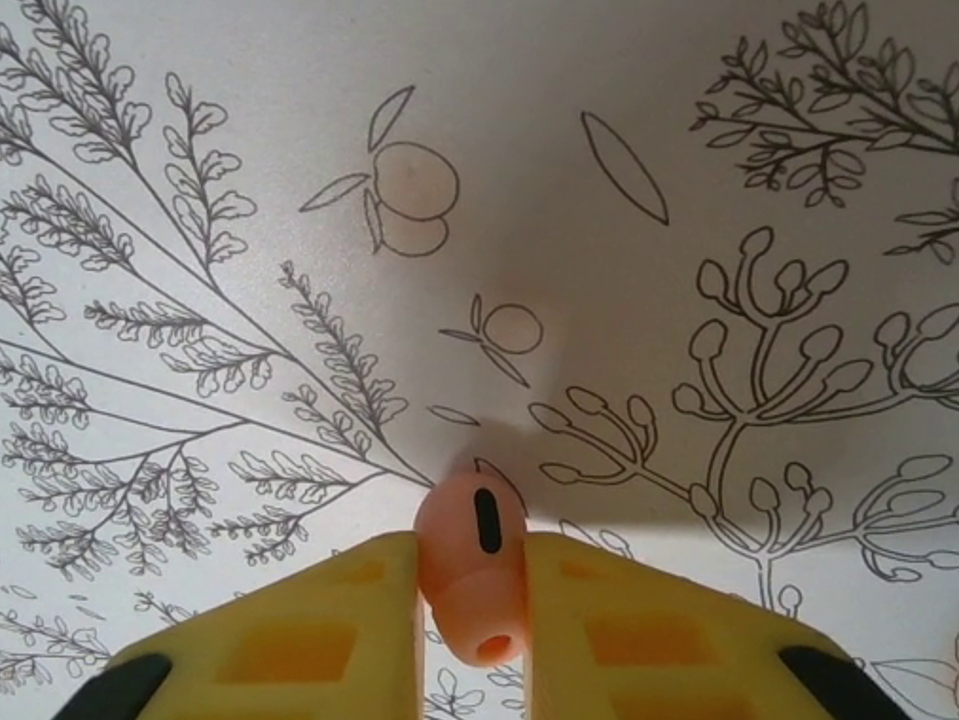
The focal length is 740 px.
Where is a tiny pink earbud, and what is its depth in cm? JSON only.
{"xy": [470, 527], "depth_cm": 9.3}
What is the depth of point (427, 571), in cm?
9.4
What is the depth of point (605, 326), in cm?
8.2
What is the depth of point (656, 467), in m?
0.091
